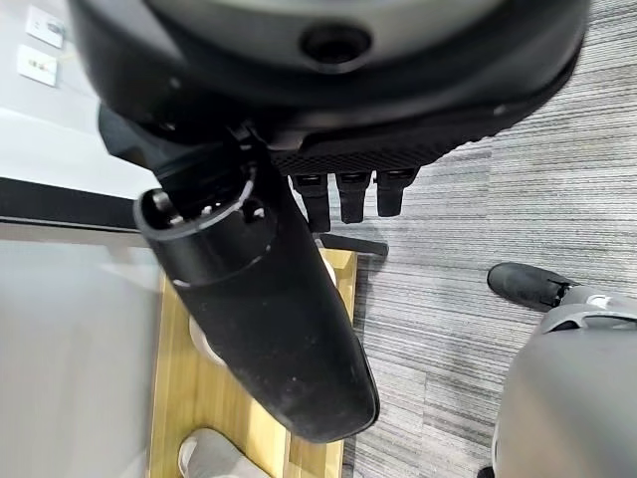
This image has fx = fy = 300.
Input: closer one? the spot at pixel [600, 37] / the spot at pixel [324, 159]
Output: the spot at pixel [324, 159]
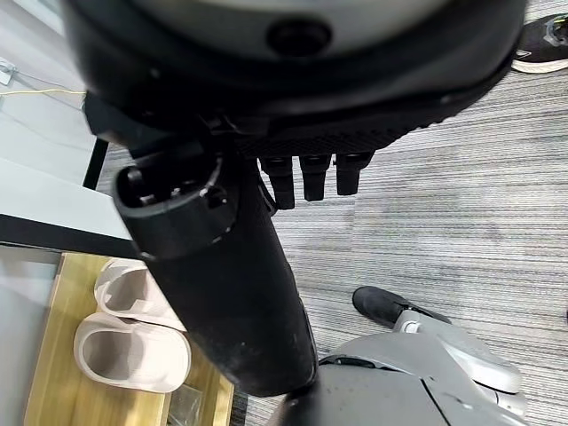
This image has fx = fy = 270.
Input: closer one? the spot at pixel [563, 152] / the spot at pixel [35, 304]
Output: the spot at pixel [35, 304]
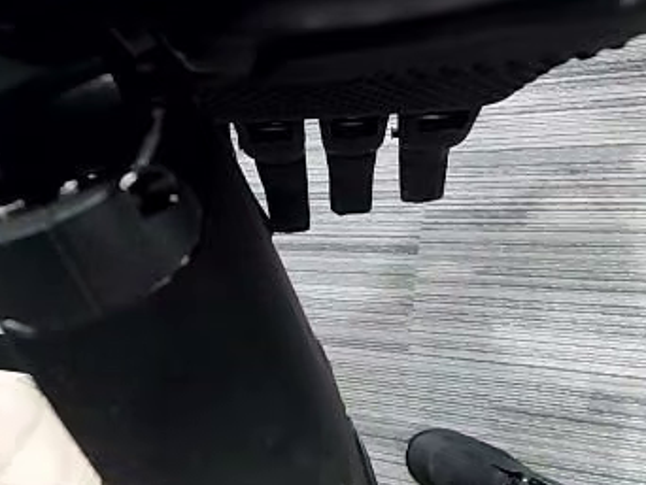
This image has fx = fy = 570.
Input: closer one? the spot at pixel [320, 82] / the spot at pixel [34, 436]
Output: the spot at pixel [320, 82]
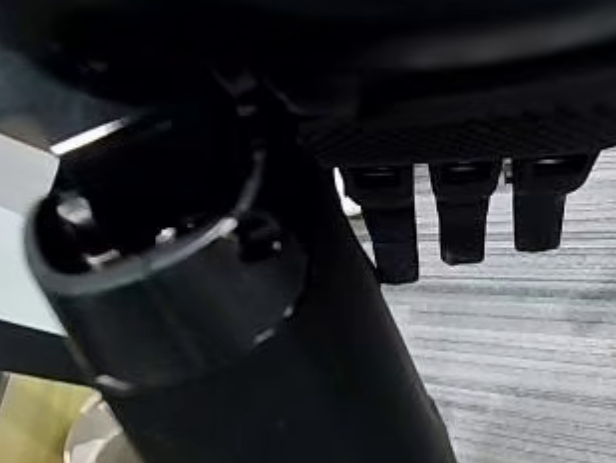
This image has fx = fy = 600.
Input: closer one? the spot at pixel [413, 426] / the spot at pixel [573, 432]
Output: the spot at pixel [413, 426]
